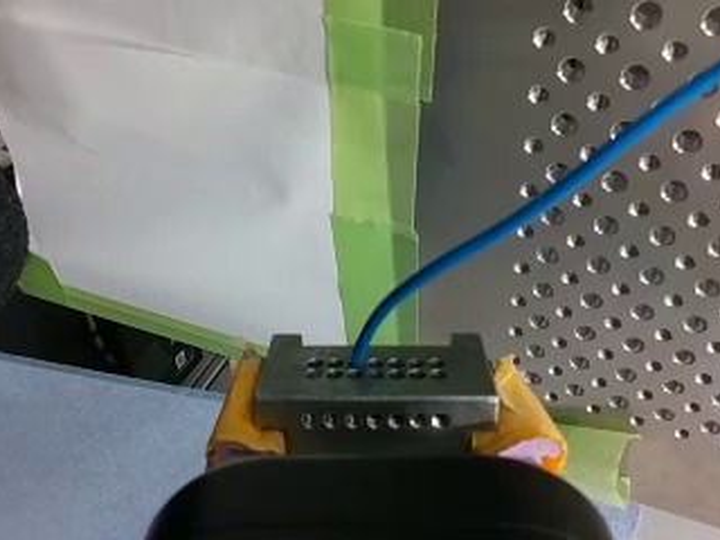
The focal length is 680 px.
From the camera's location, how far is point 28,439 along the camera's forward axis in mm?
504

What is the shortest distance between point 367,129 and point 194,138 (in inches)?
3.95

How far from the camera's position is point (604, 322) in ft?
0.965

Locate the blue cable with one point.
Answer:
(516, 219)

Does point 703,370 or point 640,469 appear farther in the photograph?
point 640,469

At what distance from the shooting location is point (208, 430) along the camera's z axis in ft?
1.463

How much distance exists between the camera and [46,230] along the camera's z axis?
18.20 inches

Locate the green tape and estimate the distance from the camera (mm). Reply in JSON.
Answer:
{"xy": [367, 147], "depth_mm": 288}

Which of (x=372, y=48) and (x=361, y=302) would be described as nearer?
(x=372, y=48)

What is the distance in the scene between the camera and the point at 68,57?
13.84 inches

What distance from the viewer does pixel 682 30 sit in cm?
20.7

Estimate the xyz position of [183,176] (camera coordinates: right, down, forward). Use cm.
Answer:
(-9.3, -4.9, 35.9)

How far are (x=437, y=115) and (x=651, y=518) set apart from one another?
27.2 cm

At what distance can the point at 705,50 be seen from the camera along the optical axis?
0.208m

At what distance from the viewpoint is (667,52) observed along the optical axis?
214 millimetres

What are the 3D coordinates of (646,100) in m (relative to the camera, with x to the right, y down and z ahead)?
(0.094, -0.056, 0.225)

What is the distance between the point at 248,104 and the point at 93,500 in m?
0.369

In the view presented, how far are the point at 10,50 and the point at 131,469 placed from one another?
289mm

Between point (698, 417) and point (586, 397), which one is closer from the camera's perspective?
point (698, 417)
